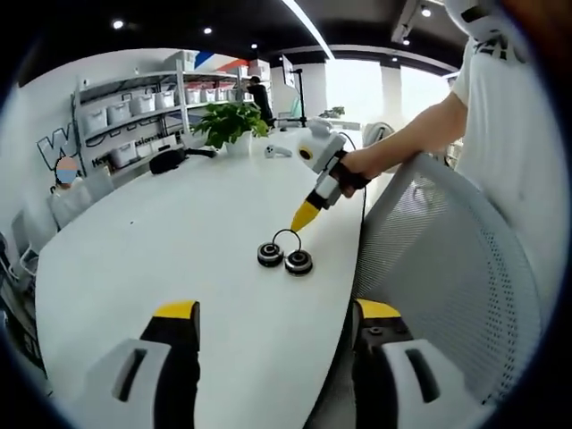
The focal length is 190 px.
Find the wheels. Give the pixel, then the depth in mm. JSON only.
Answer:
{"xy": [299, 261], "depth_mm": 274}

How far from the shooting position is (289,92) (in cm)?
485.7

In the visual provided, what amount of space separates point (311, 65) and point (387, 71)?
2296 mm

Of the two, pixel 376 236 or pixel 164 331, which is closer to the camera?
pixel 164 331

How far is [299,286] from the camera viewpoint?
0.856 feet

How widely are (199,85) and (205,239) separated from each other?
3.715 metres

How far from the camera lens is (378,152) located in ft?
0.946

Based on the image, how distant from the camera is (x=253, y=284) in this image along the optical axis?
0.268 meters

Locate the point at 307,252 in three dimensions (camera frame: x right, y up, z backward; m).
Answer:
(0.044, -0.061, -0.320)

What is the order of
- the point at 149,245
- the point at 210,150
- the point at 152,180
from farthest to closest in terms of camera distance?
the point at 210,150
the point at 152,180
the point at 149,245

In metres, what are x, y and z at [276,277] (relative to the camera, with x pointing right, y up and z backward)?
(-0.009, -0.092, -0.278)

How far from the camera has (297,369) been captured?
0.518 ft

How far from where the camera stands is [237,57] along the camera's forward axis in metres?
3.296

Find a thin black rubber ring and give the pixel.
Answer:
(284,238)

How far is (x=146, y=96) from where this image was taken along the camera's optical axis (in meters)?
1.416

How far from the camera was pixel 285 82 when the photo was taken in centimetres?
169.0

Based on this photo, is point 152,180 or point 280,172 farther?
point 152,180

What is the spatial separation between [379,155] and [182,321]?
0.347 meters

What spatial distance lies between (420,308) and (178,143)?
3.086 meters
